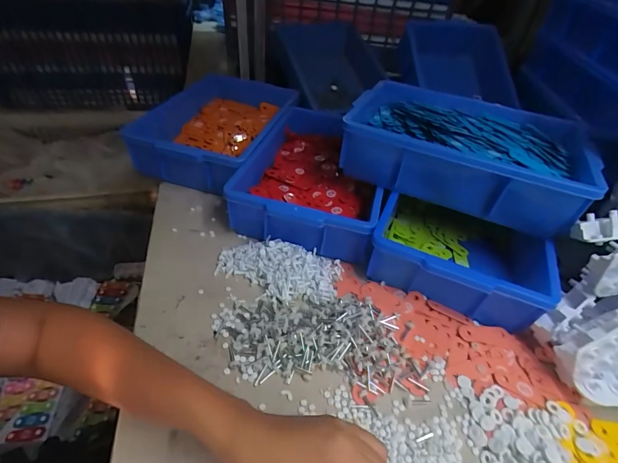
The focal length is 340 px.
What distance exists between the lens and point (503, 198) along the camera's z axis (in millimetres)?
472

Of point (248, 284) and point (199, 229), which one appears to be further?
point (199, 229)

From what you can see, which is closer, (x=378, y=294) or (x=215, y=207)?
(x=378, y=294)

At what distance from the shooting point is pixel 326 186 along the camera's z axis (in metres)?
0.616

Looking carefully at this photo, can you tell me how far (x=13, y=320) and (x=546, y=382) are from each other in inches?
23.80

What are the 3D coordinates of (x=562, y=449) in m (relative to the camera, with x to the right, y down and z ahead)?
(0.272, 0.234, 0.360)

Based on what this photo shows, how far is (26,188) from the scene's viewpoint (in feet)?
3.616

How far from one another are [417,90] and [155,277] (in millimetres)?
561

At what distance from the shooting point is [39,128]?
137.3 centimetres

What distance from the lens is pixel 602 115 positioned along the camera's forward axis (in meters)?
0.571

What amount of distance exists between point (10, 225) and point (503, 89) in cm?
159.2

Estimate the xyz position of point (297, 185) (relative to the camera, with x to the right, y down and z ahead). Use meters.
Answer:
(-0.021, -0.084, 0.613)

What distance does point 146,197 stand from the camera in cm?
108.0

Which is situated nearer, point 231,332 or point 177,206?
point 231,332

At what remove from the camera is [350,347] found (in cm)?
42.6

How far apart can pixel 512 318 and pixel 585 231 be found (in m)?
0.147

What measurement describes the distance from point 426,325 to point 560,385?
0.173 m

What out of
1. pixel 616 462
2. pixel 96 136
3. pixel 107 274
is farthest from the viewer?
pixel 96 136

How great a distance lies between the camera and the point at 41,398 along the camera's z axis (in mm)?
797

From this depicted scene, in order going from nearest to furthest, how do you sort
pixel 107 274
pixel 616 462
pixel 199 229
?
pixel 616 462, pixel 199 229, pixel 107 274

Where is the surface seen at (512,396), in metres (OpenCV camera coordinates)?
(0.247, 0.200, 0.408)

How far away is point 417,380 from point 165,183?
545mm

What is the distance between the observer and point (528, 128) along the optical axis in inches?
24.06
